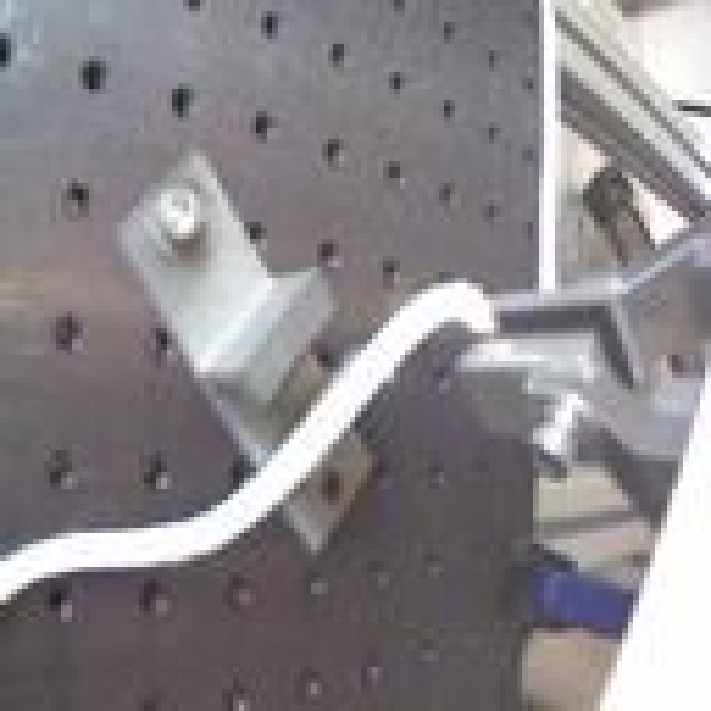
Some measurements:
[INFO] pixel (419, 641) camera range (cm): 19
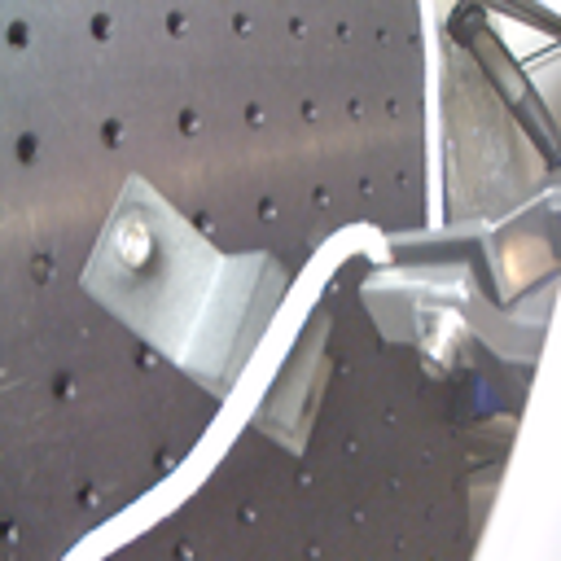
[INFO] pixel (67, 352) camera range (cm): 11
